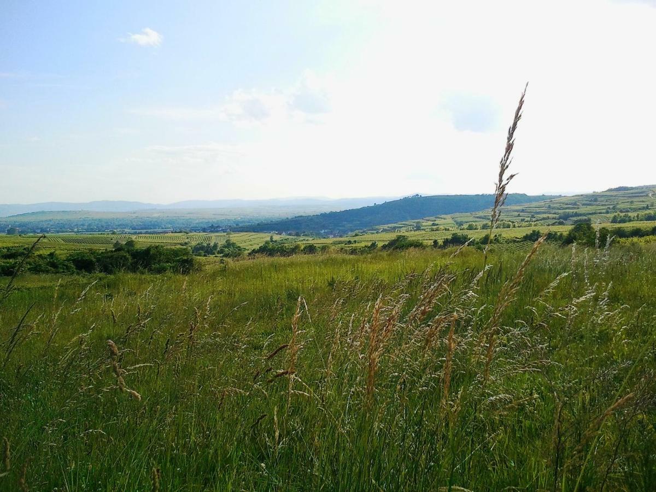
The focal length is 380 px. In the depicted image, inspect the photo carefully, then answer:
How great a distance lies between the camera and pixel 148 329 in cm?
521

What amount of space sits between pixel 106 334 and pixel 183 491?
535 cm

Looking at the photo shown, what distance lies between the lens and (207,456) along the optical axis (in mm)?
2053

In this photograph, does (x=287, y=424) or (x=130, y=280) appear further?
(x=130, y=280)

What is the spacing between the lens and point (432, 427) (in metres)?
1.81

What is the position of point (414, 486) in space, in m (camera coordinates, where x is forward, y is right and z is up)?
(1.55, 0.35, -0.98)

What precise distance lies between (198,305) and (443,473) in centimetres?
592

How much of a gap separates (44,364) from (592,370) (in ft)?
15.1

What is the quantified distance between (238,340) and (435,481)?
8.66ft

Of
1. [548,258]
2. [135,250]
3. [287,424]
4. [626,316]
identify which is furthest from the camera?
[135,250]

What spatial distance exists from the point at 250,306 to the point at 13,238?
67396mm

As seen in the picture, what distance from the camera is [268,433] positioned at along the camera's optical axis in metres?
2.38

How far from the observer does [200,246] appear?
79125 mm

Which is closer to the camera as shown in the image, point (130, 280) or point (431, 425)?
point (431, 425)

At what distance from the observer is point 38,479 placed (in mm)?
1683

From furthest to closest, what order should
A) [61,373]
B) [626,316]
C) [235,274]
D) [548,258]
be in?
1. [235,274]
2. [548,258]
3. [626,316]
4. [61,373]

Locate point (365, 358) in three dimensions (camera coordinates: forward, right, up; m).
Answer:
(2.67, 0.26, -0.79)

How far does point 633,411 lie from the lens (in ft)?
5.39

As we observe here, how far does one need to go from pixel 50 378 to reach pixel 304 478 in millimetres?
2093

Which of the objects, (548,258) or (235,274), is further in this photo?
(235,274)

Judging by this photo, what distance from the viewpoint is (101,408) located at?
8.30ft

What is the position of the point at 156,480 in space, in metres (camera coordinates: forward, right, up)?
(1.22, -0.55, -0.75)

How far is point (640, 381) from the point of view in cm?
181
